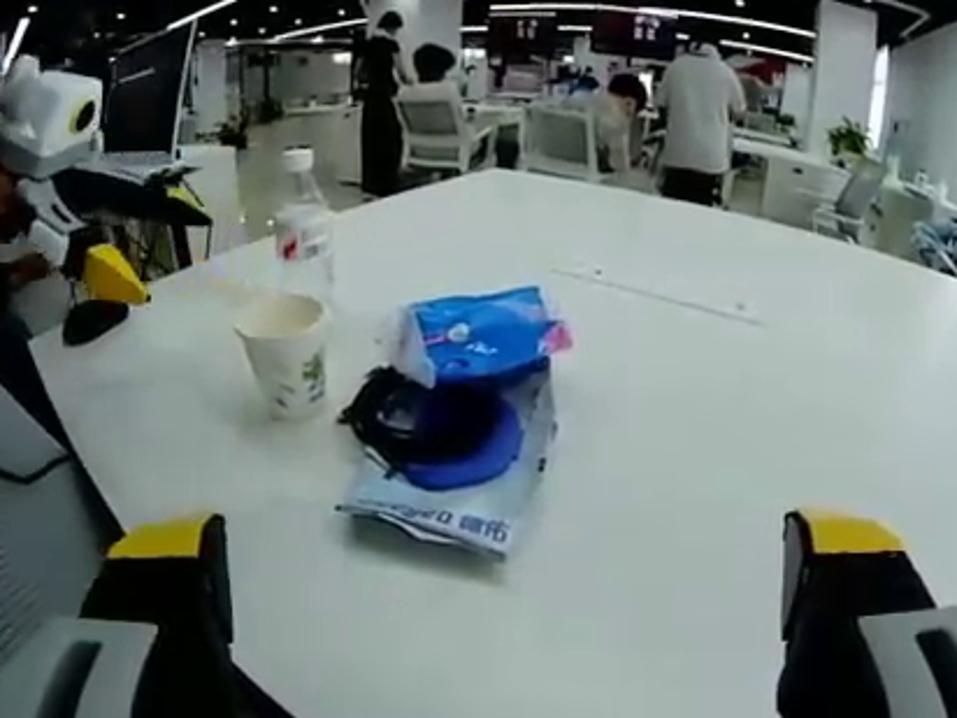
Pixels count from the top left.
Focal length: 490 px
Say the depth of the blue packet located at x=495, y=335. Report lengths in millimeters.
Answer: Looks like 367 millimeters.
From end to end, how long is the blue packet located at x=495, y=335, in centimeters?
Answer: Roughly 13.4 centimeters.
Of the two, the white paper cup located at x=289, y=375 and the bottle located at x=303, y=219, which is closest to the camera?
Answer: Pretty sure it's the white paper cup.
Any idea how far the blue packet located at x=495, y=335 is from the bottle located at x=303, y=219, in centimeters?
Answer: Roughly 25.1 centimeters.
